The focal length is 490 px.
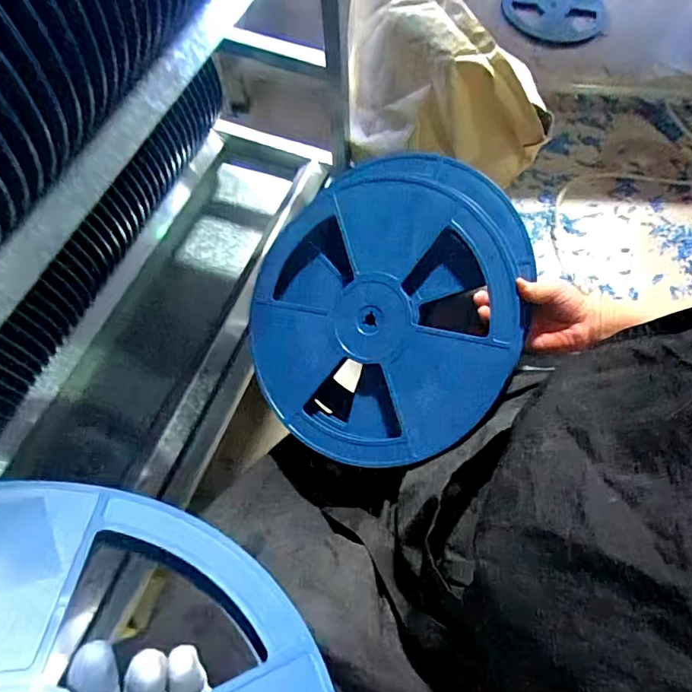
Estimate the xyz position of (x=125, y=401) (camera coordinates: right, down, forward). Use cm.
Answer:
(-36.9, 9.6, 86.9)

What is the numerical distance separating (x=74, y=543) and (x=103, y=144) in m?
0.335

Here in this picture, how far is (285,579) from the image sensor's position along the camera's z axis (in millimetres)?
472

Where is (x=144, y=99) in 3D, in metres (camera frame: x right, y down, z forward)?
(-0.186, -0.229, 0.483)

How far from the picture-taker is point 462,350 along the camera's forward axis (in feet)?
1.667

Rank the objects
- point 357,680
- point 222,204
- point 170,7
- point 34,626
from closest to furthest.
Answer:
point 34,626, point 357,680, point 170,7, point 222,204

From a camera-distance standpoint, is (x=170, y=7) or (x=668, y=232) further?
(x=668, y=232)

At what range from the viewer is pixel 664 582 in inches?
7.41

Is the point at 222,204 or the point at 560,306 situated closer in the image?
the point at 560,306

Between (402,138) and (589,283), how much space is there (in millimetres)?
534

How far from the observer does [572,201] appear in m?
1.115

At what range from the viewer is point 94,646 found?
0.830ft

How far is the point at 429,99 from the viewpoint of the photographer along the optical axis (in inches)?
28.81

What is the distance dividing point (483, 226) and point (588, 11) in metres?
1.172

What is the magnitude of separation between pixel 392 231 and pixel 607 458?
0.357 metres

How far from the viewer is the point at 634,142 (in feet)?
3.793

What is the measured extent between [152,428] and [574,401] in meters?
0.747

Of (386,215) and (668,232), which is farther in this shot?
(668,232)

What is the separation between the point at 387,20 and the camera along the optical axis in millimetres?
712

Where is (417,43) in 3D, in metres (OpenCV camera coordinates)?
(0.102, -0.418, 0.685)

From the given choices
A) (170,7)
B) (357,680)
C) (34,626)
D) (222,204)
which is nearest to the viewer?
(34,626)

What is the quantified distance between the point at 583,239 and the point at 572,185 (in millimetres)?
144

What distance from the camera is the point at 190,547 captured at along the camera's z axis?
330 millimetres
